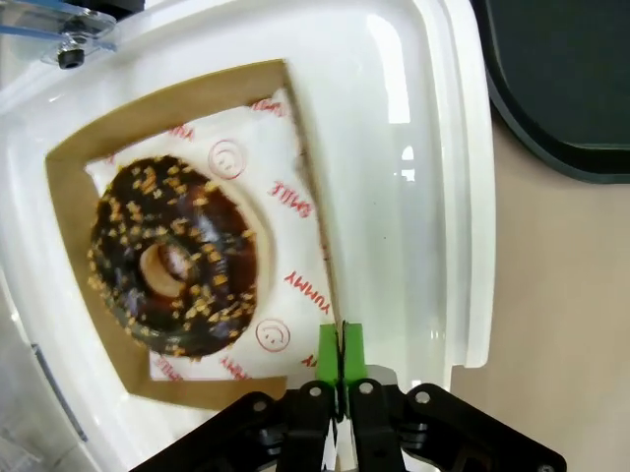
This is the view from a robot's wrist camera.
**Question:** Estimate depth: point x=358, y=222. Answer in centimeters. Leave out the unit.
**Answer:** 15.2

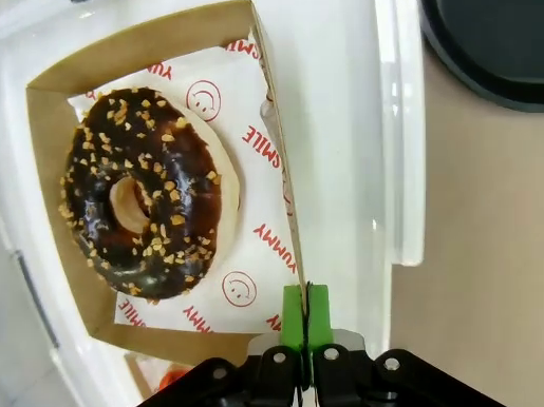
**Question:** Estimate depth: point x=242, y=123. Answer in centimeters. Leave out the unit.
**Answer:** 16.3

